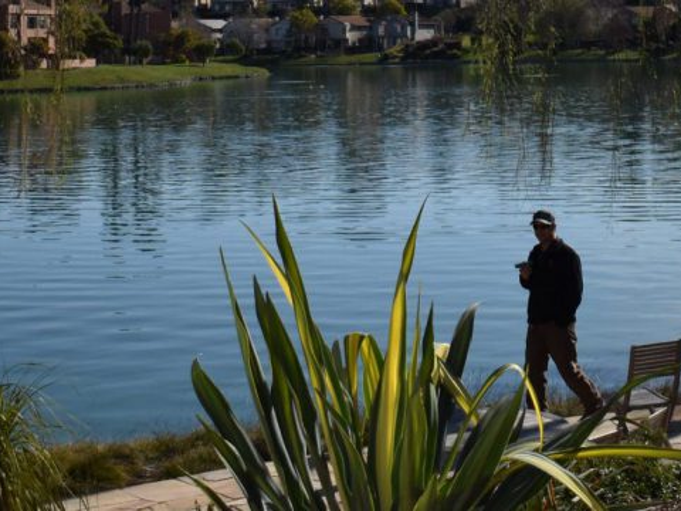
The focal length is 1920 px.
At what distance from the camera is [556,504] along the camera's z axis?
8.02 m

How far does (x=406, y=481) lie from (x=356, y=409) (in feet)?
1.24

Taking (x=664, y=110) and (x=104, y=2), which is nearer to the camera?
(x=104, y=2)

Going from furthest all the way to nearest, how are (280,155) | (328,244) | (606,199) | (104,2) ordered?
(280,155) > (606,199) > (328,244) > (104,2)

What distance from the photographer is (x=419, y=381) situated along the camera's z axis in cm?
593

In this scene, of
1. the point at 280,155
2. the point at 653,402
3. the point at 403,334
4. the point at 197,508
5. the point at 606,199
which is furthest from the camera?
the point at 280,155

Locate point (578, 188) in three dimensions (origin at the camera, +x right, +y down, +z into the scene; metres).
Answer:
(4.74, -1.34, 38.08)

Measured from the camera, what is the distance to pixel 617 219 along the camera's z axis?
3230cm

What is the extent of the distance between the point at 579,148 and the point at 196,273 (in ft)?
76.9

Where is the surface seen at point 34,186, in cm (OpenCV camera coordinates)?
(-618, -139, 3929)

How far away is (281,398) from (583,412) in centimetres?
695

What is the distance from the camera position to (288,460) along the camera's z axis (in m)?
6.68

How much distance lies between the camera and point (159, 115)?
72.5m

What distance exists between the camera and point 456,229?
31.4 m

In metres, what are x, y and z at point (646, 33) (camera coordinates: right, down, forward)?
(2.11, -1.53, 13.17)

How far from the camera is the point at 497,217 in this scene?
32.9 metres

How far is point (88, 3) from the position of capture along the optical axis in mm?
10453

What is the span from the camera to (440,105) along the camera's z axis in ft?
247

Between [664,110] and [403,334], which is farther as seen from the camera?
[664,110]

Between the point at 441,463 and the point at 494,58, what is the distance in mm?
5028

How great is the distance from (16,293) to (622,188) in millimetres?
15616

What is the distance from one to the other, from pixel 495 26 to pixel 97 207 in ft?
84.2
